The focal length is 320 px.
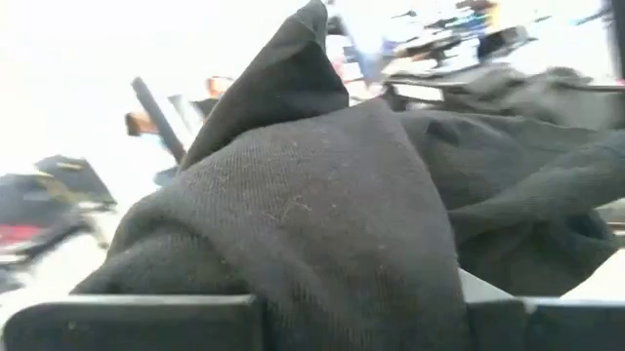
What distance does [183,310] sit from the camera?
0.116 feet

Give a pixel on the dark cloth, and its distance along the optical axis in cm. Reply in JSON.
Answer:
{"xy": [322, 234], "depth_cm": 6.8}

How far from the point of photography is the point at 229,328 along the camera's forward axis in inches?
1.41

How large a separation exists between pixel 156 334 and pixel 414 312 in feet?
0.147

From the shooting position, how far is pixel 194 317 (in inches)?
1.39

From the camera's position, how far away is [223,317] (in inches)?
1.39

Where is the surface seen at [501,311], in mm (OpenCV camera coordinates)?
(24, 17, 41)

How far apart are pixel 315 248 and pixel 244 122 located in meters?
0.049

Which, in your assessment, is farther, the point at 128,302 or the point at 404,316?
the point at 404,316

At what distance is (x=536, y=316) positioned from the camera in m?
0.035

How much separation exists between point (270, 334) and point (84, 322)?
0.023 metres

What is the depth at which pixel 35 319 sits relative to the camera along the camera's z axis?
36 mm

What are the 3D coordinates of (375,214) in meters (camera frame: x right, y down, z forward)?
(0.014, 0.008, 0.072)

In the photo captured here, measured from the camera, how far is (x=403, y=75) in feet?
1.737

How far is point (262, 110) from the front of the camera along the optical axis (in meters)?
0.097
